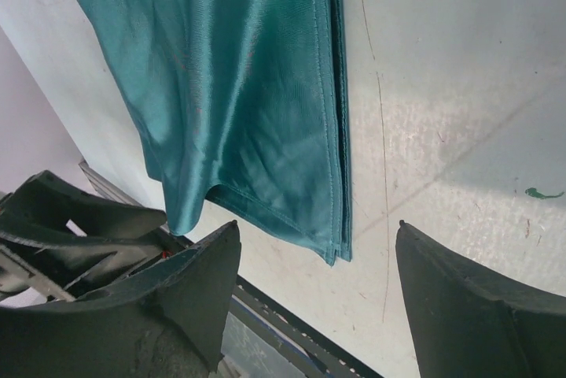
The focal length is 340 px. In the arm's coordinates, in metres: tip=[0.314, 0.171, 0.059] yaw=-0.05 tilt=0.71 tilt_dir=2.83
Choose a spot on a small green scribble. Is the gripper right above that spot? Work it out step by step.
Small green scribble: at (532, 192)
Going straight down, the gripper lands at: (377, 174)
Gap right in the picture ≈ 0.067 m
Gap up in the picture ≈ 0.025 m, after correcting for the viewing angle (in raw pixels, the point is below the landing spot)
Picture right, in the arm's axes = (cos(yaw), sin(yaw)) = (cos(-0.05), sin(-0.05)) = (0.999, -0.050)
Picture up, in the arm's axes = (-sin(yaw), cos(yaw)) = (0.050, 0.999)
Move = gap right × picture right + gap up × picture up = 0.067 × (0.999, -0.050) + 0.025 × (0.050, 0.999) = (0.068, 0.022) m
New position = tip + move = (0.314, 0.171) + (0.068, 0.022) = (0.382, 0.193) m
Length of the move = √(0.068² + 0.022²) = 0.071 m
Lined up (within 0.02 m)? 0.071 ≥ 0.02, so no
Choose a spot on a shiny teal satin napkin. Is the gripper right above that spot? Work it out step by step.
Shiny teal satin napkin: at (229, 66)
Going straight down, the gripper lands at: (377, 174)
Gap right in the picture ≈ -0.102 m
Gap up in the picture ≈ 0.033 m
Picture right, in the arm's axes = (cos(yaw), sin(yaw)) = (cos(-0.05), sin(-0.05)) = (0.999, -0.050)
Picture up, in the arm's axes = (-sin(yaw), cos(yaw)) = (0.050, 0.999)
Move = gap right × picture right + gap up × picture up = -0.102 × (0.999, -0.050) + 0.033 × (0.050, 0.999) = (-0.100, 0.038) m
New position = tip + move = (0.314, 0.171) + (-0.100, 0.038) = (0.214, 0.209) m
Length of the move = √((-0.100)² + 0.038²) = 0.107 m
Lined up (within 0.02 m)? 0.107 ≥ 0.02, so no
